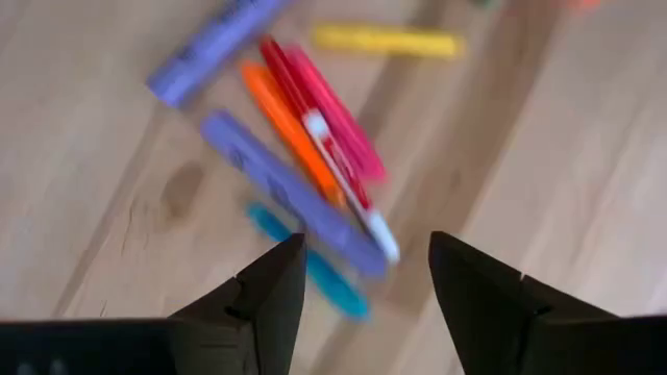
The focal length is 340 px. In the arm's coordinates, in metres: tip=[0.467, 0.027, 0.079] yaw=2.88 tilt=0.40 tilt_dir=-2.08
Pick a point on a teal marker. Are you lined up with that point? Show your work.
Teal marker: at (344, 296)
Where the gripper would land: (346, 228)
Error right in the picture ≈ 0.001 m
Error up in the picture ≈ -0.037 m
Picture right, in the arm's axes = (cos(yaw), sin(yaw)) = (cos(2.88), sin(2.88)) = (-0.966, 0.259)
Picture up, in the arm's axes = (-sin(yaw), cos(yaw)) = (-0.259, -0.966)
Move = error right × picture right + error up × picture up = 0.001 × (-0.966, 0.259) + (-0.037) × (-0.259, -0.966) = (0.009, 0.036) m
New position = tip + move = (0.467, 0.027) + (0.009, 0.036) = (0.476, 0.063) m
Distance to move = √(0.009² + 0.036²) = 0.037 m
Lined up (within 0.02 m)? 0.037 ≥ 0.02, so no
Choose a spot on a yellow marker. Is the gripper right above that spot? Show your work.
Yellow marker: at (434, 43)
Where the gripper would land: (346, 228)
Error right in the picture ≈ 0.049 m
Error up in the picture ≈ 0.102 m
Picture right, in the arm's axes = (cos(yaw), sin(yaw)) = (cos(2.88), sin(2.88)) = (-0.966, 0.259)
Picture up, in the arm's axes = (-sin(yaw), cos(yaw)) = (-0.259, -0.966)
Move = error right × picture right + error up × picture up = 0.049 × (-0.966, 0.259) + 0.102 × (-0.259, -0.966) = (-0.074, -0.086) m
New position = tip + move = (0.467, 0.027) + (-0.074, -0.086) = (0.393, -0.059) m
Distance to move = √((-0.074)² + (-0.086)²) = 0.113 m
Lined up (within 0.02 m)? 0.113 ≥ 0.02, so no
